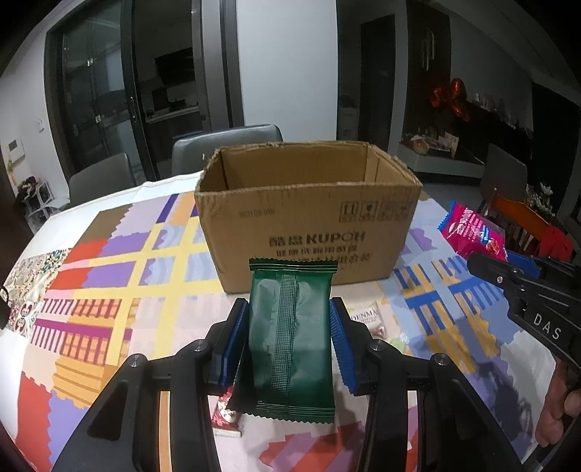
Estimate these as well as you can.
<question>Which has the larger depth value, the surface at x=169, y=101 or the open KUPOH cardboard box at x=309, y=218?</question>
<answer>surface at x=169, y=101</answer>
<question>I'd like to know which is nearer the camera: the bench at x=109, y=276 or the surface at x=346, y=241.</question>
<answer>surface at x=346, y=241</answer>
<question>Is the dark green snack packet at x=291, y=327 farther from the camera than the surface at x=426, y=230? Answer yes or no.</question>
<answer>No</answer>
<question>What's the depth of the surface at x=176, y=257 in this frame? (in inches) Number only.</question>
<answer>13.9</answer>
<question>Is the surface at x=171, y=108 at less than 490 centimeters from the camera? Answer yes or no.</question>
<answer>Yes</answer>
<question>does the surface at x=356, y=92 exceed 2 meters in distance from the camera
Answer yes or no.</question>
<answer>Yes</answer>
